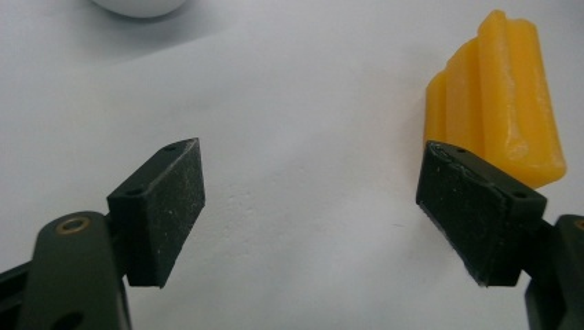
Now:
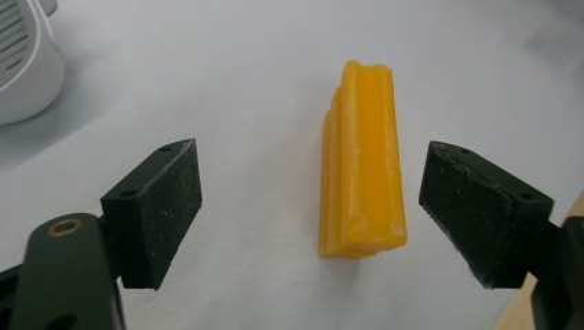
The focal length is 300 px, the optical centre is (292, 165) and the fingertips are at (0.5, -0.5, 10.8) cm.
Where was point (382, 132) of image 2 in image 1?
[532, 75]
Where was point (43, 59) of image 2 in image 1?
out of view
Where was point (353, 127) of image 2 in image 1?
[505, 62]
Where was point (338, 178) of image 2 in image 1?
[475, 114]
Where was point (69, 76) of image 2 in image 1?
out of view
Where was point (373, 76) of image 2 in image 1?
[518, 28]
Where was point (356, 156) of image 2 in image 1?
[510, 87]
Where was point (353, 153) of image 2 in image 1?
[508, 84]
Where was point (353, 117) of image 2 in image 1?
[504, 54]
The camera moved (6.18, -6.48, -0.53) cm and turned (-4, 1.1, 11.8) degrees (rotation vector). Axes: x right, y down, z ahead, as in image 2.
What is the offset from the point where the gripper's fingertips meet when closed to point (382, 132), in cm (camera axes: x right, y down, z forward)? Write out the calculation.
Same point in image 1: (532, 75)
Lens distortion: small
With the camera's turn undone = (532, 75) rotated by (4, -1.1, -11.8) degrees = (504, 5)
Disparity in y = 5 - 132 = -127 px
Pixels from centre = 5 - 165 = -160 px
Depth = (focal length * move down - pixels from centre * move ahead) / disparity = (300 * (-6.48) - (-160) * (-0.53)) / (-127) = (-1944 - 84.8) / (-127) = -2028.8 / (-127) = 16.0 cm
Right of the camera = (x - centre x) * depth / focal length = (382 - 292) * 16.0 / 300 = 4.8 cm
Down from the camera = (y - centre y) * depth / focal length = (132 - 165) * 16.0 / 300 = -1.8 cm
From the fingertips = (right, down, depth) - fingertips = (4.8, -1.8, 16.0) - (0.5, -0.5, 10.8) = (4.3, -1.3, 5.2) cm
Would closing now pinch that exact spot? no
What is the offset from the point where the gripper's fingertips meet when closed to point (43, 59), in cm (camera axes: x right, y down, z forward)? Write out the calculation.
Same point in image 1: out of view, so can't triangulate
Estimated depth ≈ 18.3 cm
Right of the camera ≈ -15.4 cm
Down from the camera ≈ -6.5 cm
From the fingertips = (right, down, depth) - fingertips = (-15.4, -6.5, 18.3) - (0.5, -0.5, 10.8) = (-15.9, -6.0, 7.5) cm
Would closing now pinch that exact spot? no
